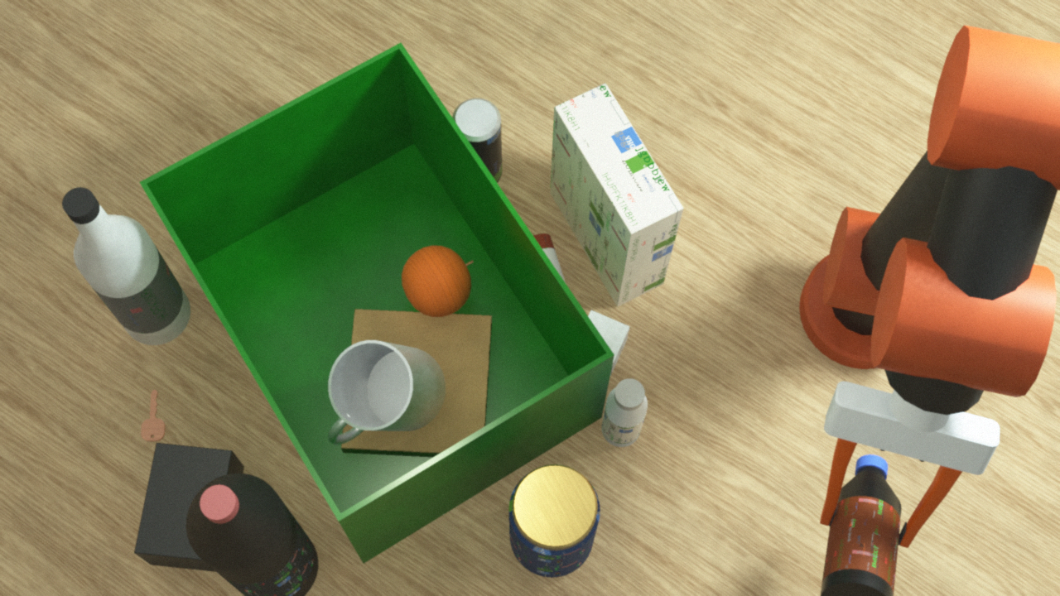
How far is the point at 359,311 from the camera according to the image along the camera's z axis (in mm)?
1565

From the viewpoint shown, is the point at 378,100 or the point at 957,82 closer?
the point at 957,82

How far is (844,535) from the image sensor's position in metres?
1.271

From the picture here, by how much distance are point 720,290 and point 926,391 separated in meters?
0.500

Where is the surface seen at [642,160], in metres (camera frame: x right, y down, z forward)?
(0.113, -0.139, 1.427)

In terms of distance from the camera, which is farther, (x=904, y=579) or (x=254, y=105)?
(x=254, y=105)

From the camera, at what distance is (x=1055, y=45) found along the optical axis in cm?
101.8

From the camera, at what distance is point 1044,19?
1.731 meters

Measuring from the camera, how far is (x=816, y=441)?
1542 mm

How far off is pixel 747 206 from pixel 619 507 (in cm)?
38.6

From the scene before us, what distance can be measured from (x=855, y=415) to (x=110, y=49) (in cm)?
101.6

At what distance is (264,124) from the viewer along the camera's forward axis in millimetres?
1435

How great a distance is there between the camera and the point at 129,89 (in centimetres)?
168.8

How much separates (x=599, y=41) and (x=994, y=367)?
0.787m

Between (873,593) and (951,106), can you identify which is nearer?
(951,106)

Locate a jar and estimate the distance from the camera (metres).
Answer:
(553, 520), 1.355 metres

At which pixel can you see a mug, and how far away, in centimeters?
[383,389], 151.9 centimeters

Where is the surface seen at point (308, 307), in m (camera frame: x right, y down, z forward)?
(-0.248, 0.011, 1.589)

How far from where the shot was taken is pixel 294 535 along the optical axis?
1332 millimetres
